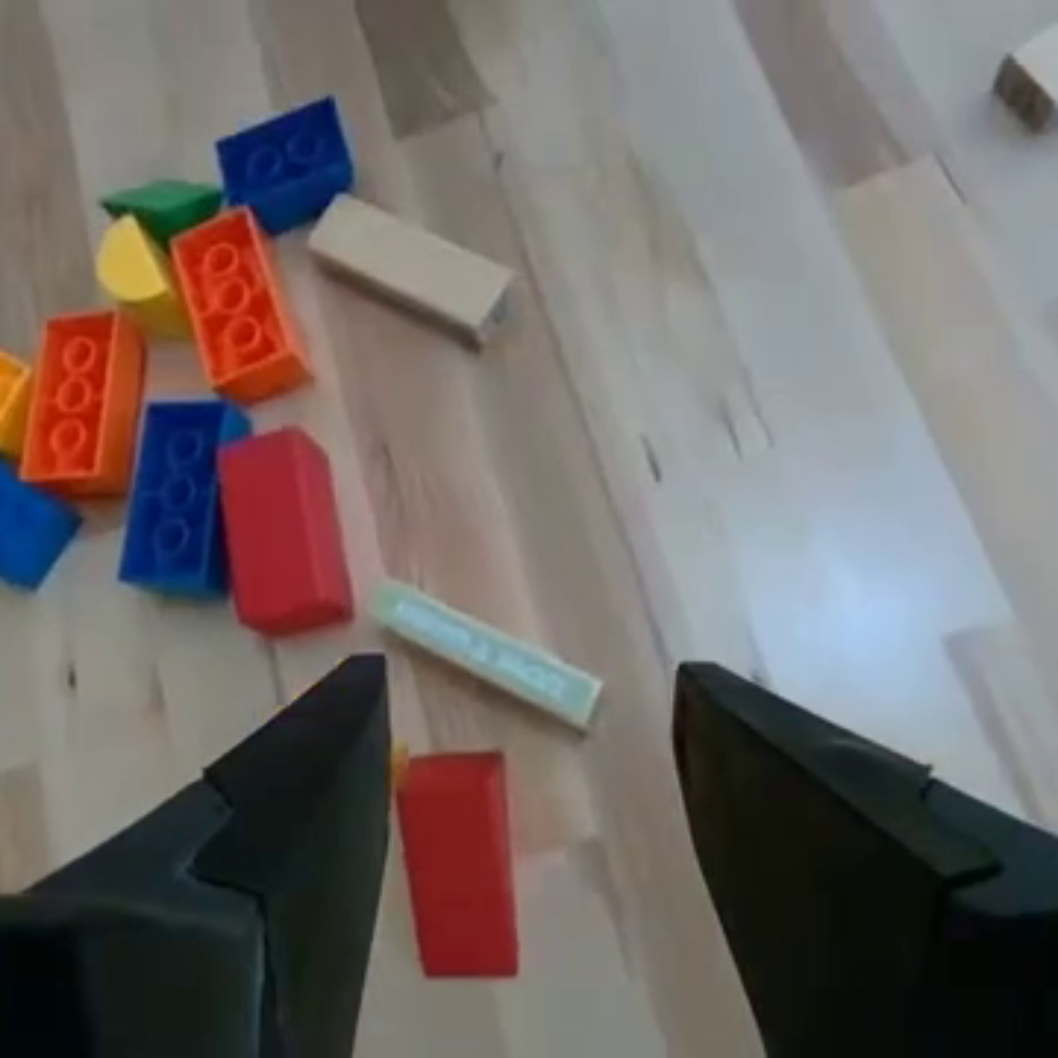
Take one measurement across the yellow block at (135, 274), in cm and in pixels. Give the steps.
Physical span ≈ 4.4 cm
Edges: (107, 235), (181, 337)
Span in pixels = sqrt((181 - 107)^2 + (337 - 235)^2) = 126 px
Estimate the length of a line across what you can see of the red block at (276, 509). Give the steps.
Physical span ≈ 6.4 cm
Edges: (262, 434), (299, 631)
Span in pixels = sqrt((299 - 262)^2 + (631 - 434)^2) = 200 px
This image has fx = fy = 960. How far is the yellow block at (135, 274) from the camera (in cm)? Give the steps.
Distance from the camera = focal length * physical span / span in pixels = 960 * 4.4 / 126 = 33.5 cm
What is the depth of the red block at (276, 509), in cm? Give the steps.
Distance from the camera = focal length * physical span / span in pixels = 960 * 6.4 / 200 = 30.7 cm
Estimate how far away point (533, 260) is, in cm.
33.6
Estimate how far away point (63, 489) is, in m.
0.34
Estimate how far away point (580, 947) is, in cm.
27.6
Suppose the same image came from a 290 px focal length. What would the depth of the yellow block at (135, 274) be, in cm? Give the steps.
Distance from the camera = focal length * physical span / span in pixels = 290 * 4.4 / 126 = 10.1 cm
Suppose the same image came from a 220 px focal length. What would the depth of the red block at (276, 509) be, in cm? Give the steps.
Distance from the camera = focal length * physical span / span in pixels = 220 * 6.4 / 200 = 7.0 cm
